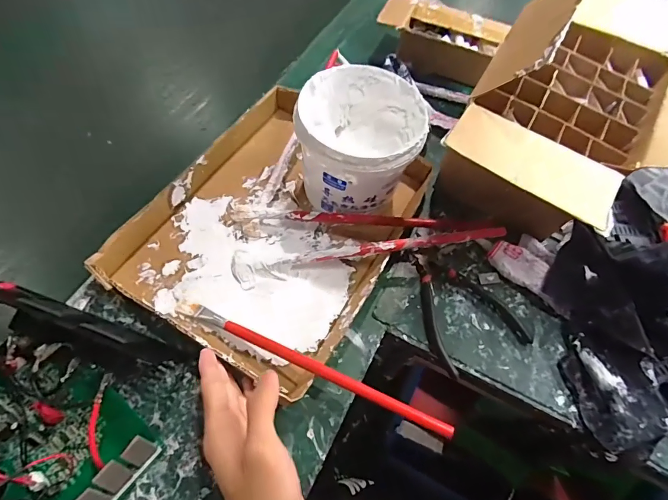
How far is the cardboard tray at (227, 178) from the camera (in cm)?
40.6
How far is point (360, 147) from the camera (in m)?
0.348
